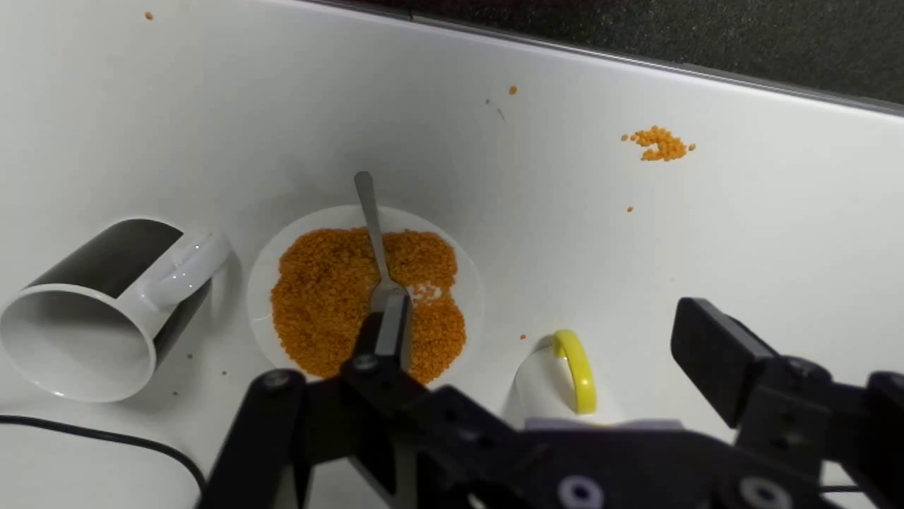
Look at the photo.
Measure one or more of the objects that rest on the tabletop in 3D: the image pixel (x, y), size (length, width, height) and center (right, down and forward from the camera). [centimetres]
white mug yellow handle: [567, 344]; [3.4, 1.6, 8.4]; [9.5, 8.3, 39.2] cm

